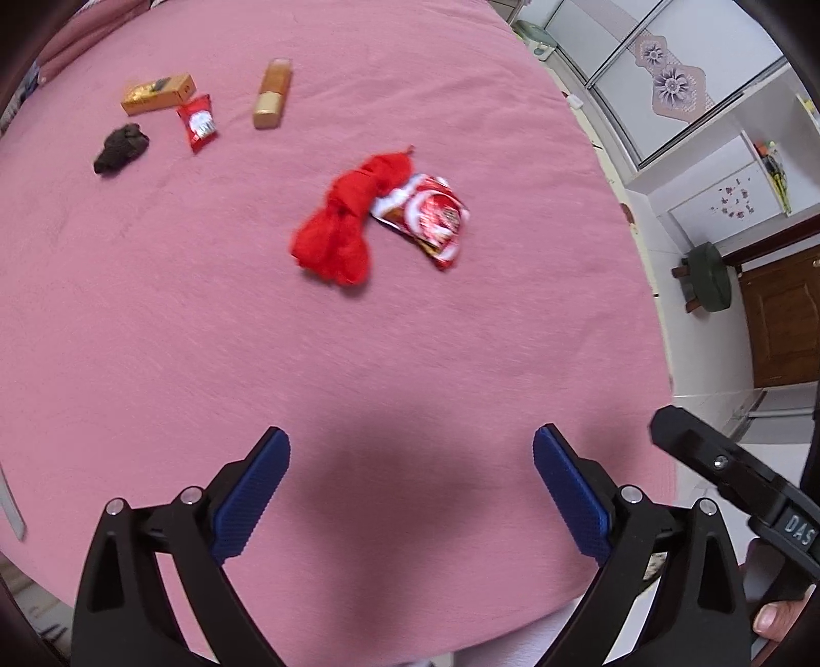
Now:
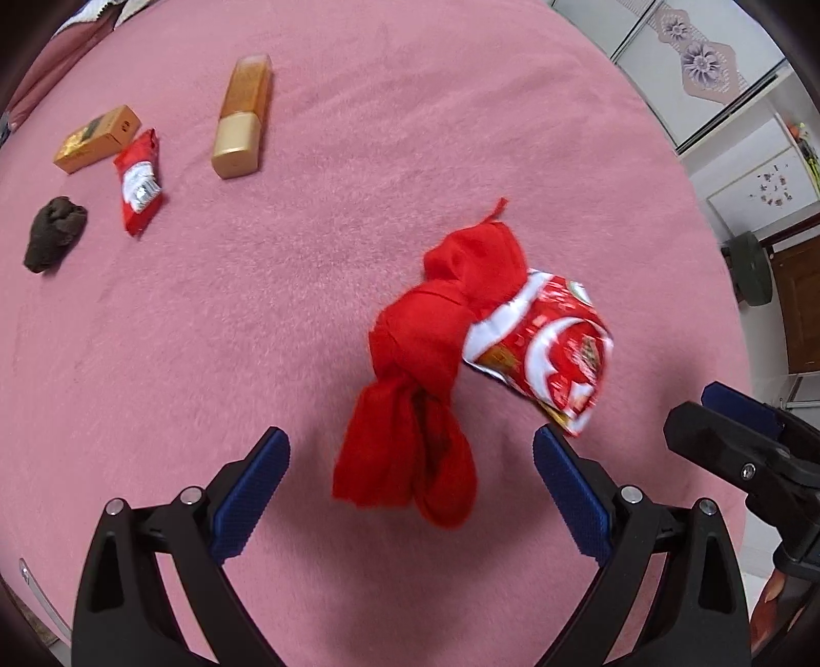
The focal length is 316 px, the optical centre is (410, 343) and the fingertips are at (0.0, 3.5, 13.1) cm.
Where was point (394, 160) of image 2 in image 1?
[354, 126]
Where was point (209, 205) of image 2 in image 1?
[244, 141]
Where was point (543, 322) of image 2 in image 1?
[418, 194]
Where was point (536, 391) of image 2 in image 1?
[412, 228]
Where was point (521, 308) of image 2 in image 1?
[408, 191]
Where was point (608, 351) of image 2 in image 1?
[465, 218]
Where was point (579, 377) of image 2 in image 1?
[439, 222]
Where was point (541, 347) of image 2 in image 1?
[416, 204]
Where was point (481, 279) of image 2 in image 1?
[387, 174]
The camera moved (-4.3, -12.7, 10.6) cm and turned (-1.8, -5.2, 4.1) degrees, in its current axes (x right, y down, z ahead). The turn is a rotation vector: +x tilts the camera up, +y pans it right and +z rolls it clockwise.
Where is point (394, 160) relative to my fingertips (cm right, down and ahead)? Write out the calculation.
In image 1: (354, 126)
Lens distortion: too large to triangulate
Depth ≈ 17.3 cm
Right of the camera ≈ -1.0 cm
Down from the camera ≈ -11.4 cm
From the fingertips = (right, down, depth) - fingertips = (-1.0, -11.4, 17.3) - (0.0, 3.5, 13.1) = (-1.0, -14.9, 4.2) cm
Between the fingers? no
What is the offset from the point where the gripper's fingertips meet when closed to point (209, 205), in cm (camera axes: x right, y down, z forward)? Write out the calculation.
In image 1: (244, 141)
Lens distortion: too large to triangulate
Depth ≈ 15.8 cm
Right of the camera ≈ -12.9 cm
Down from the camera ≈ -8.8 cm
From the fingertips = (right, down, depth) - fingertips = (-12.9, -8.8, 15.8) - (0.0, 3.5, 13.1) = (-12.9, -12.3, 2.7) cm
Between the fingers? no
